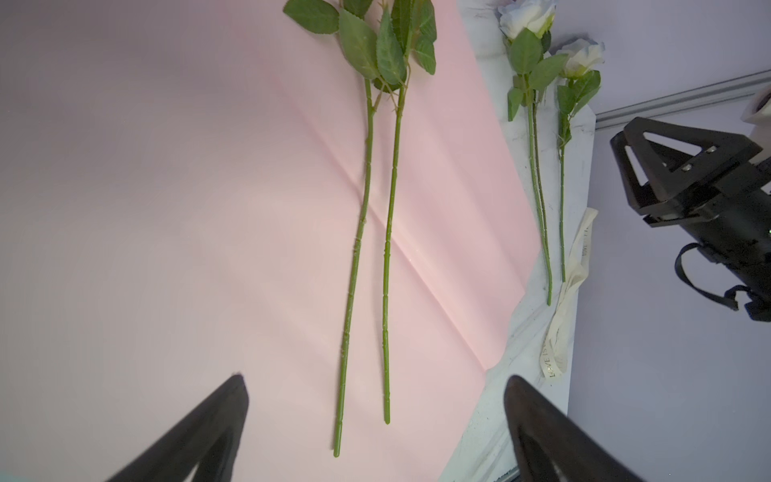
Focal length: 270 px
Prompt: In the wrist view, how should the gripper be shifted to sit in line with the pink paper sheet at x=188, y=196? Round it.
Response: 13 centimetres left; 3 centimetres up

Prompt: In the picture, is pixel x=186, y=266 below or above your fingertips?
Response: above

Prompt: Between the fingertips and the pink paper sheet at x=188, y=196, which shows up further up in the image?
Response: the pink paper sheet at x=188, y=196

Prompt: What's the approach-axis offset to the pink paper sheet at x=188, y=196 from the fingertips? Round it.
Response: 12 centimetres

